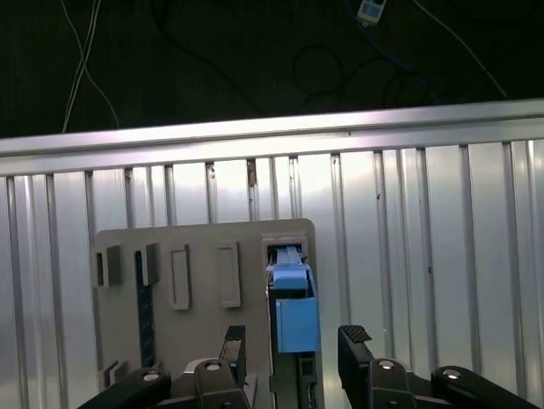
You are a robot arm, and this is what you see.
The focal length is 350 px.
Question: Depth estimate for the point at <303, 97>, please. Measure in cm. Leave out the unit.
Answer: 116.0

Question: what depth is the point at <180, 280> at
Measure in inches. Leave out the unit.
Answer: 12.5

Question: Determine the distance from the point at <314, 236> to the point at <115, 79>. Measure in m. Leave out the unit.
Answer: 1.135

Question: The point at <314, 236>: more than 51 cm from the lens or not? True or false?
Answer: False

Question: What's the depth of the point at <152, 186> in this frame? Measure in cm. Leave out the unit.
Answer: 33.7

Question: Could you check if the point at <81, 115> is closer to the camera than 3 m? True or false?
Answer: True

